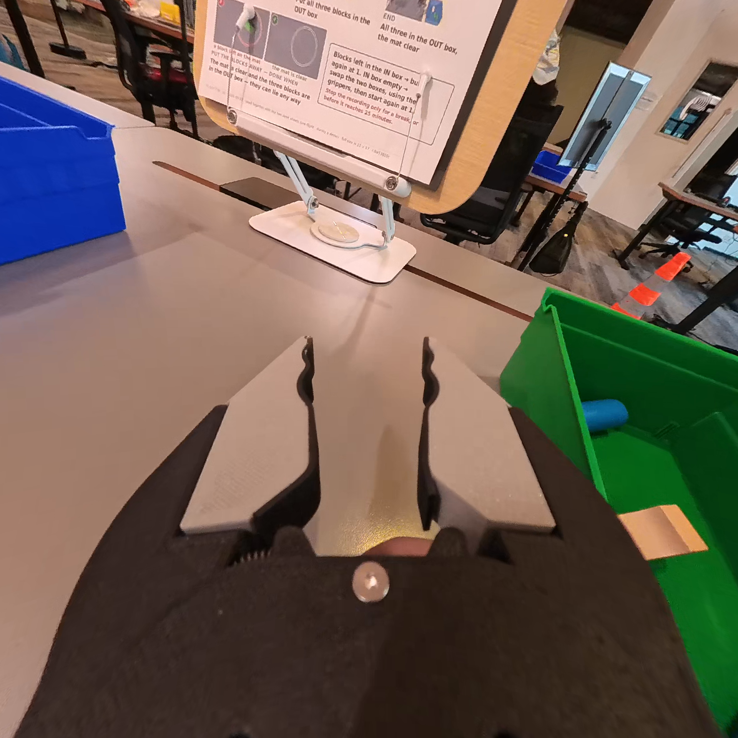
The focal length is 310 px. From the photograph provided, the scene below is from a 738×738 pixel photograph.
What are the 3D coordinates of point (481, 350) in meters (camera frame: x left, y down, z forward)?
(-0.131, -0.021, 0.362)

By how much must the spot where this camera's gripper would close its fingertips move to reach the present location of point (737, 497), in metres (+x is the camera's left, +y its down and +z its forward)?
(-0.298, 0.118, 0.098)

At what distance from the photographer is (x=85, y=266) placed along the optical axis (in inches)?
11.85

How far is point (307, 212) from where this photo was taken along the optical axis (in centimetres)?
49.5

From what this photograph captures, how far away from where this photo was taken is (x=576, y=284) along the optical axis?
2.768 meters

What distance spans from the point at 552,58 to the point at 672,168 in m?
5.177

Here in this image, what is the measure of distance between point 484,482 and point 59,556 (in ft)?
0.684

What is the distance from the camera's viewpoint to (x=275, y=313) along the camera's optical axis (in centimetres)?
32.2

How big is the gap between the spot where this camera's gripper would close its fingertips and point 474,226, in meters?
1.978

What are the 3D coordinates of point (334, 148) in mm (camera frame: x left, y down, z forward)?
(35, -226, 317)

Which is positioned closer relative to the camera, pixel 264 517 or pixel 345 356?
pixel 264 517

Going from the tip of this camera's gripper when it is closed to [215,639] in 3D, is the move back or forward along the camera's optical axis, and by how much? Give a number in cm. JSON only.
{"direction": "back", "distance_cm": 10.9}

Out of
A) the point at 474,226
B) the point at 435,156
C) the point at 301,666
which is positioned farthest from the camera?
the point at 474,226

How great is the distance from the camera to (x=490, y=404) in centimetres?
9.4

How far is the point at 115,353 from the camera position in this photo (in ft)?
0.792

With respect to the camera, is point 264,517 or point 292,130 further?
point 292,130

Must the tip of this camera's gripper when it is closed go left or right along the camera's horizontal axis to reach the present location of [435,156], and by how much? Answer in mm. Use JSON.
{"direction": "right", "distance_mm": 64}

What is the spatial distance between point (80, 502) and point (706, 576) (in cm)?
41.7

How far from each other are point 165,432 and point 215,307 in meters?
0.142

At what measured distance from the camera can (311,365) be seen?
0.120m

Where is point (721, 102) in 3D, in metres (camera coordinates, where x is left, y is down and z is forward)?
(-4.661, -3.523, 4.093)

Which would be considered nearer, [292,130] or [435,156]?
[435,156]

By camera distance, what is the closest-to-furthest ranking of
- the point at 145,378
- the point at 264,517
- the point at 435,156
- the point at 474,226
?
the point at 264,517, the point at 145,378, the point at 435,156, the point at 474,226

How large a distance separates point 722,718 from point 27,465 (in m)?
0.412

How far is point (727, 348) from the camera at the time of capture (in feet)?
7.719

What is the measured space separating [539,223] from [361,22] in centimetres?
234.4

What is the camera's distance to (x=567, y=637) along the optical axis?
4.4 centimetres
